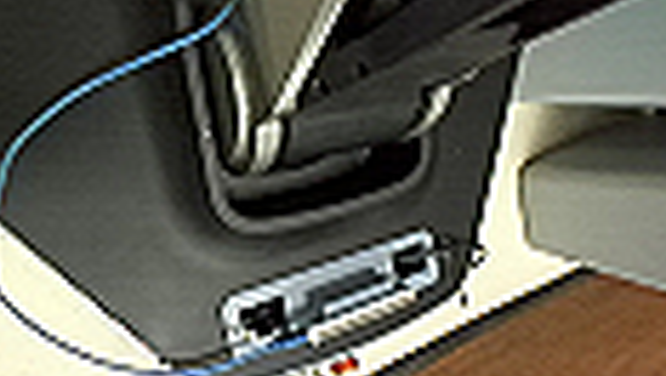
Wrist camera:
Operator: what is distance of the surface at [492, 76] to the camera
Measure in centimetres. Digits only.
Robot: 58
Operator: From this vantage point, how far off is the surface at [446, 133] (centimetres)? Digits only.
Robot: 54
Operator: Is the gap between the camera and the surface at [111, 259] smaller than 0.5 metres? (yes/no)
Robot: yes
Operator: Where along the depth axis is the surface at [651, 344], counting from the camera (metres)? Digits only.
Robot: 1.41
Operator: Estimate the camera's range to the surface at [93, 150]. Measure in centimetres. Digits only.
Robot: 36
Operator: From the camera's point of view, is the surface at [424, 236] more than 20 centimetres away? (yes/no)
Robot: yes
